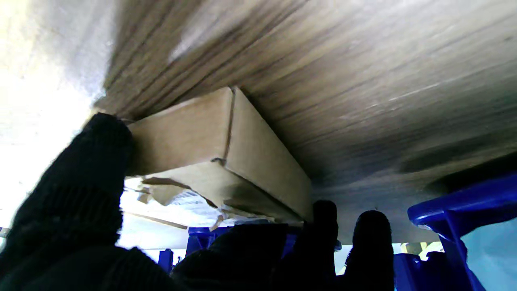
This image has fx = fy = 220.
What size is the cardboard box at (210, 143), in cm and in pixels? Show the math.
Physical span ≈ 8.2 cm
Edges: (132, 124), (299, 165)
Span in the image = √((299 - 132)² + (165 - 124)²) = 172 px
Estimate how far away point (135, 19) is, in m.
0.066
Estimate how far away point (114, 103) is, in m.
0.099
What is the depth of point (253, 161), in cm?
7.8
